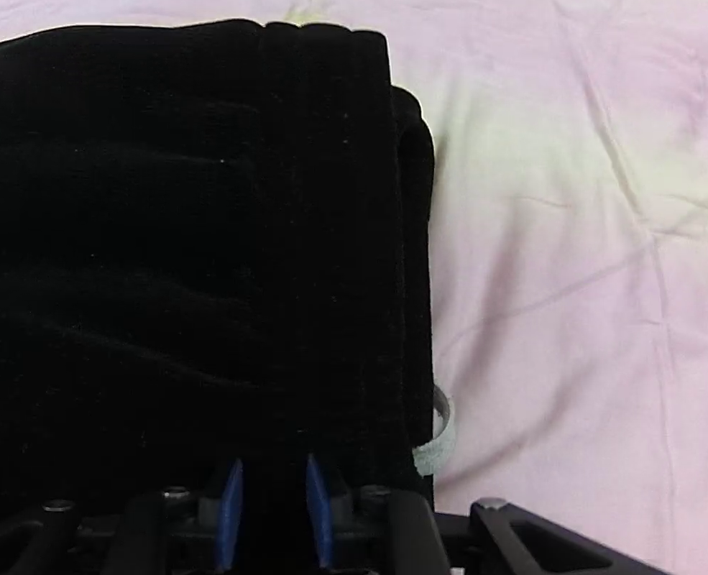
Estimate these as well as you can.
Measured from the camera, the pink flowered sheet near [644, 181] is 28 cm away.
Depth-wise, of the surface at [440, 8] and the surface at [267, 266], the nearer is the surface at [267, 266].
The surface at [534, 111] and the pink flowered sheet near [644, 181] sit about 8 cm from each other.
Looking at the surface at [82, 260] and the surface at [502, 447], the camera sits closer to the surface at [82, 260].
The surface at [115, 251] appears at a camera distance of 16 cm.
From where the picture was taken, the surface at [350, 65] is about 19 cm away.
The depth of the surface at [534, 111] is 31 cm.
